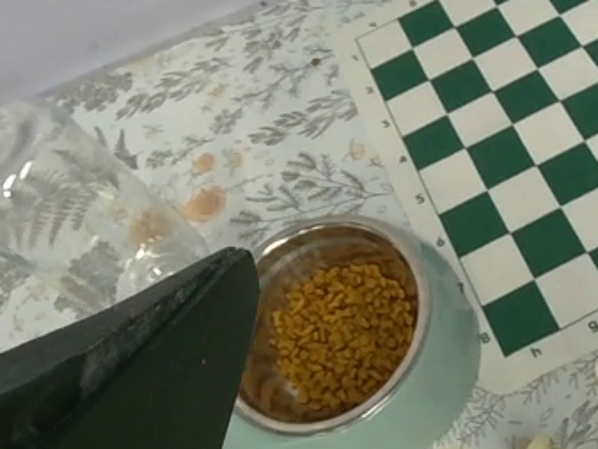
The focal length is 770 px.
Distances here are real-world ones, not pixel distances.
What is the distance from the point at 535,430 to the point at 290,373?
0.488 ft

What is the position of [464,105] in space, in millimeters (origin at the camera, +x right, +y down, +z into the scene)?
(119, -86, 547)

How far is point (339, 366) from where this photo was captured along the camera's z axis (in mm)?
464

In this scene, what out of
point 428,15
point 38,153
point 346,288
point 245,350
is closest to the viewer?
point 245,350

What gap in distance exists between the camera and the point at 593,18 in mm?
534

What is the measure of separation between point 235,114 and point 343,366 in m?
0.25

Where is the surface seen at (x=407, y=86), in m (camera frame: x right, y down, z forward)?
(0.082, -0.105, 0.578)

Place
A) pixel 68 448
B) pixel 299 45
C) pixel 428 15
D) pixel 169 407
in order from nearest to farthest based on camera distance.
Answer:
pixel 68 448
pixel 169 407
pixel 428 15
pixel 299 45

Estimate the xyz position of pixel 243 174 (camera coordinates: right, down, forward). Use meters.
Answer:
(-0.039, -0.038, 0.601)

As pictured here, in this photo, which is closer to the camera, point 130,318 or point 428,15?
point 130,318

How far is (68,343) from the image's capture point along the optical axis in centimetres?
10.5

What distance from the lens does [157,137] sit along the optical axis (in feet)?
2.16

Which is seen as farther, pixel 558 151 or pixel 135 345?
pixel 558 151

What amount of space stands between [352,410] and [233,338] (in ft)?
0.94

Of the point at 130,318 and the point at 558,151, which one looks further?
the point at 558,151

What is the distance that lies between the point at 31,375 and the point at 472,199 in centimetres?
44.0

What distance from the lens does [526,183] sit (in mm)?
496

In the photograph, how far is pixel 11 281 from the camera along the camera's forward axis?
64.5 centimetres

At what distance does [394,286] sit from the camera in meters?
0.48

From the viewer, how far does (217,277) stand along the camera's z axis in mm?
136

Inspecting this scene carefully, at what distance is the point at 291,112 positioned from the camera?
0.61 metres

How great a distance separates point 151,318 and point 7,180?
271mm

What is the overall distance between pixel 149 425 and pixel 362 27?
1.810 ft
